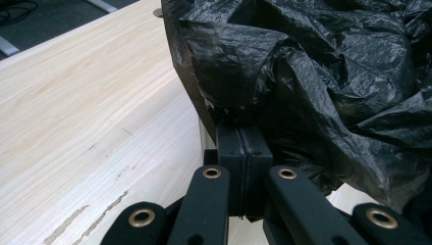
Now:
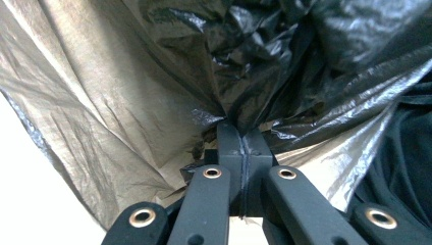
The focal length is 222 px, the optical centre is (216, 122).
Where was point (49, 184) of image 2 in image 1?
[131, 178]
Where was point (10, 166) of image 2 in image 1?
[112, 160]
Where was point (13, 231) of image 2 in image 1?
[106, 203]
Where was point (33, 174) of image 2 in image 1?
[123, 168]
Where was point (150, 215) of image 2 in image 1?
on the gripper
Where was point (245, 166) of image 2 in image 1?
moved
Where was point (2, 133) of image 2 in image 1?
[112, 136]
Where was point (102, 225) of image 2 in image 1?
hidden
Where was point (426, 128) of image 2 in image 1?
out of view
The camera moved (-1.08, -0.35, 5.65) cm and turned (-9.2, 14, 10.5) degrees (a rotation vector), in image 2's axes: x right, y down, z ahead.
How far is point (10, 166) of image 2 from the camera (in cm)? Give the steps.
In image 1: (112, 160)
Lens distortion: small
Corrected for the turn = (112, 160) rotated by (9.2, -14, -10.5) degrees = (47, 153)
Disparity in x = 47 - 10 = 37 px
Pixels from centre = 47 - 216 = -169 px
Depth = (focal length * move right - pixels from centre * move ahead) / disparity = (222 * (-1.08) - (-169) * 5.65) / 37 = (-239.76 - (-954.85)) / 37 = 715.09 / 37 = 19.3 cm
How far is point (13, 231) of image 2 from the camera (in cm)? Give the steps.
In image 1: (106, 203)
Lens distortion: small
Corrected for the turn = (106, 203) rotated by (9.2, -14, -10.5) degrees = (53, 199)
Disparity in x = 53 - 13 = 40 px
Pixels from centre = 53 - 216 = -163 px
Depth = (focal length * move right - pixels from centre * move ahead) / disparity = (222 * (-1.08) - (-163) * 5.65) / 40 = (-239.76 - (-920.95)) / 40 = 681.19 / 40 = 17.0 cm
